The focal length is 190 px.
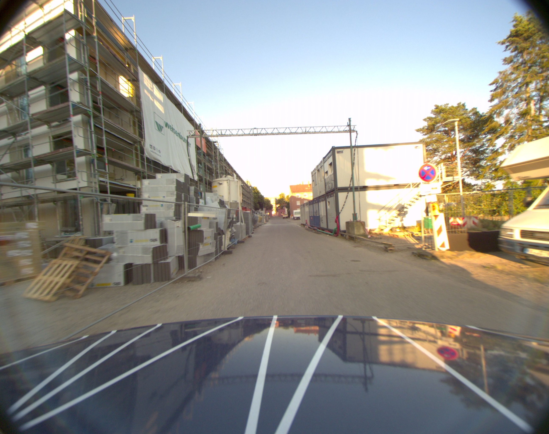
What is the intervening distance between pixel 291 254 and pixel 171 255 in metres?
4.65

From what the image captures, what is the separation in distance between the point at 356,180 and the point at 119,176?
53.0ft

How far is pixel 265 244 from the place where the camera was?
11.8 meters

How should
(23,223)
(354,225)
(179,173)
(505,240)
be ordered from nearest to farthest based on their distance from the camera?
1. (505,240)
2. (354,225)
3. (23,223)
4. (179,173)

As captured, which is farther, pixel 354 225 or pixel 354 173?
pixel 354 173

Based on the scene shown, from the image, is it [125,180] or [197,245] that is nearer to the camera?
[197,245]

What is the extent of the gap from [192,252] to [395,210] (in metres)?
12.3

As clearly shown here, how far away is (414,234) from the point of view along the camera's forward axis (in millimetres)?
10323

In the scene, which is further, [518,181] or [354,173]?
[354,173]

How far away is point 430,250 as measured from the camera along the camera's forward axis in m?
7.42

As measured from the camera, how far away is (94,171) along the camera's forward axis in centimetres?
1017

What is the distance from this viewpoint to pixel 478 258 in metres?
5.59

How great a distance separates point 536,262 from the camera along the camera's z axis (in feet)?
12.2

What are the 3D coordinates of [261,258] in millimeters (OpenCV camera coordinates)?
(-573, 1586, 7742)

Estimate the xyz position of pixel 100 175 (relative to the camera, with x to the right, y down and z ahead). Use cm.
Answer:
(-988, -247, 1087)

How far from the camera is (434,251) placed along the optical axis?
7.18 meters

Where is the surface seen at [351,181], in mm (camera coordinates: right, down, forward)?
(4504, -2218, 11439)

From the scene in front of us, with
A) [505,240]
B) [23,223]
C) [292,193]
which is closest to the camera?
[505,240]

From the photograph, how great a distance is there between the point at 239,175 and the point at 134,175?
3967 centimetres

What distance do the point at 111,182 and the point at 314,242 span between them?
498 inches

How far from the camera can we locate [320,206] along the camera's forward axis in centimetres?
1670

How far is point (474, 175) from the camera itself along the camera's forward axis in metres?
24.9

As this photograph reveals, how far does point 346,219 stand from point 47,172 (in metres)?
17.3
